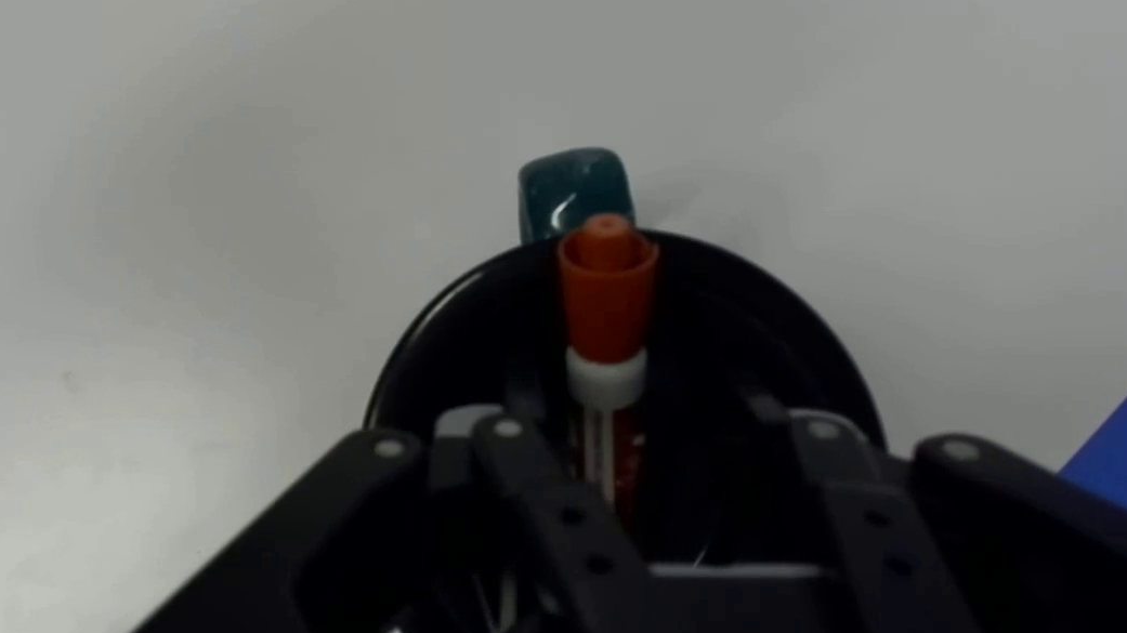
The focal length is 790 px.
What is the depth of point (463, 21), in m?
0.282
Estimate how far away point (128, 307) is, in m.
0.269
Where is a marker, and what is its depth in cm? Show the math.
Position in the image: (607, 255)
Opposite edges: (566, 362), (645, 368)
Span in the image = √((645 - 566)² + (368 - 362)²) = 79 px
Physical span ≈ 1.6 cm
Depth = focal length · physical span / span in the image = 790 · 1.6 / 79 = 16.0 cm
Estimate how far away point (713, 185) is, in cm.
26.4
